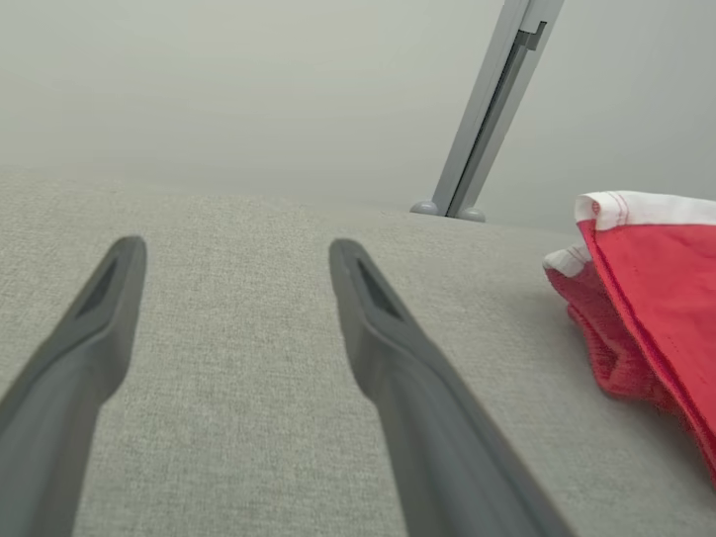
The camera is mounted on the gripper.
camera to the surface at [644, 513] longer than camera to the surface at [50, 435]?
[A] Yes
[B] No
A
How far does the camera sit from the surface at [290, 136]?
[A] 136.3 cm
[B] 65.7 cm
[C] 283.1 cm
B
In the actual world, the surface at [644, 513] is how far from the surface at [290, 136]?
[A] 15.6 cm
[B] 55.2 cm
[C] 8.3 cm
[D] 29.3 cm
B
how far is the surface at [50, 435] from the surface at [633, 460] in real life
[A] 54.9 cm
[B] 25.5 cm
B
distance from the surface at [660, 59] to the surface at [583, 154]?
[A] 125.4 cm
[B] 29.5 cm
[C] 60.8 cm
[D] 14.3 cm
D
